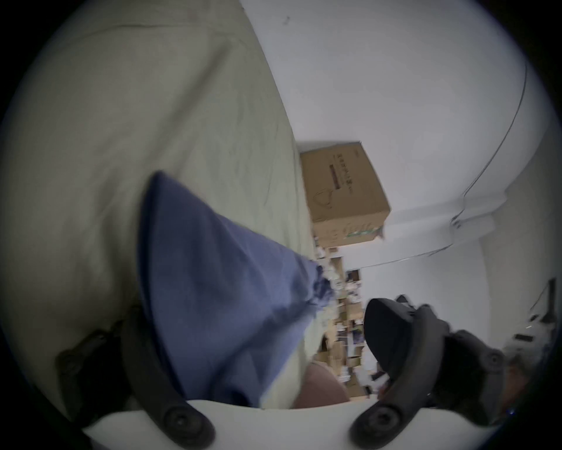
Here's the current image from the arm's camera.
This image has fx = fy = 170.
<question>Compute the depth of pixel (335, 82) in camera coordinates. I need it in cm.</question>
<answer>67.2</answer>
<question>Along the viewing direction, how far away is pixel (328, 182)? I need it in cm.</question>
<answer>101.5</answer>
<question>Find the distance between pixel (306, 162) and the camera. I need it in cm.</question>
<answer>113.5</answer>
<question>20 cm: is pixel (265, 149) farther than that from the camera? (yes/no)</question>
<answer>yes</answer>
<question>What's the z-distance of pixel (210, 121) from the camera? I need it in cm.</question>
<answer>11.1</answer>
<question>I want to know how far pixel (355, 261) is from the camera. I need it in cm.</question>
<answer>298.9</answer>
